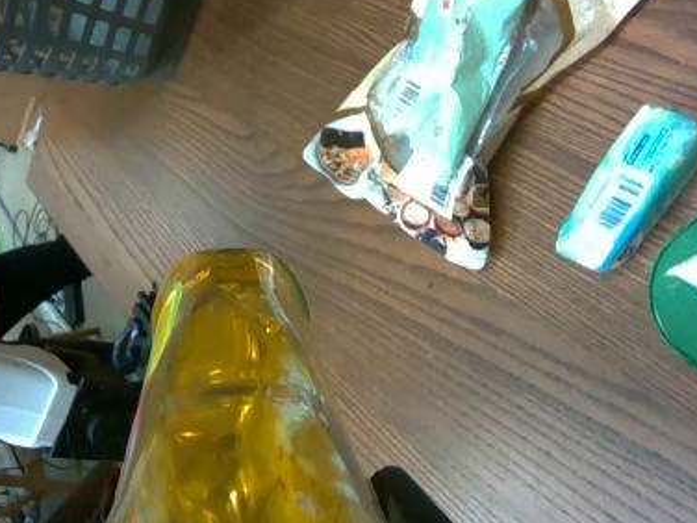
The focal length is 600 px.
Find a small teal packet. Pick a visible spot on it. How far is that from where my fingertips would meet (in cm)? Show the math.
Where the fingertips would meet: at (265, 496), depth: about 9.5 cm
Small teal packet: at (649, 165), depth: about 26.0 cm
Forward = object depth - fingertip depth = 26.0 - 9.5 = 16.5 cm
Right of the fingertips: about 16.7 cm
Down from the fingertips: about -8.3 cm
Total distance = sqrt(forward^2 + right^2 + down^2) = sqrt(16.5^2 + 16.7^2 + (-8.3)^2) = 24.9 cm
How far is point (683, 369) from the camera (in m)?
0.291
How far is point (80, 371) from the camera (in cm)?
45.3
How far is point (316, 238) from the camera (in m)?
0.474
